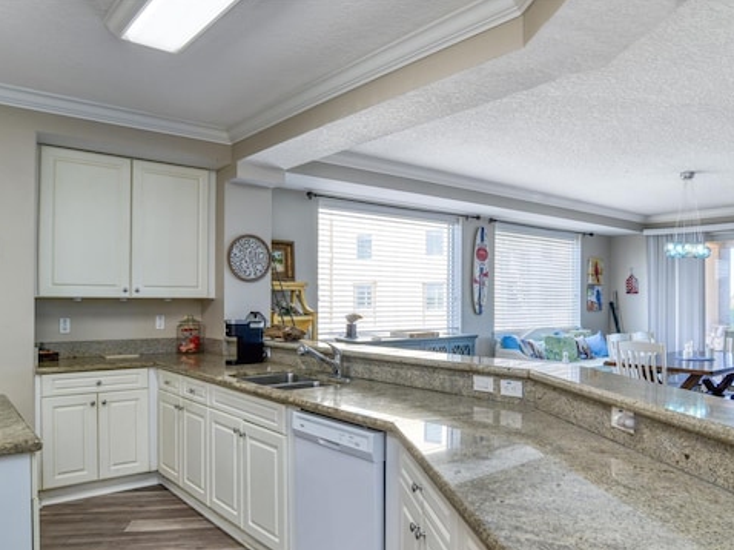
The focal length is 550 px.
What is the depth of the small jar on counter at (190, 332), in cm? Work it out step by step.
Endpoints: (189, 315), (189, 353)
Real size ≈ 30.1 cm
Size in pixels = 353 - 315 = 38 px
Distance from the camera = focal length · real size / size in pixels = 550 · 30.1 / 38 = 435.7 cm
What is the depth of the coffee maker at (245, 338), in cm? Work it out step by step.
Endpoints: (251, 311), (251, 364)
Real size ≈ 35.2 cm
Size in pixels = 364 - 311 = 53 px
Distance from the camera = focal length · real size / size in pixels = 550 · 35.2 / 53 = 365.3 cm
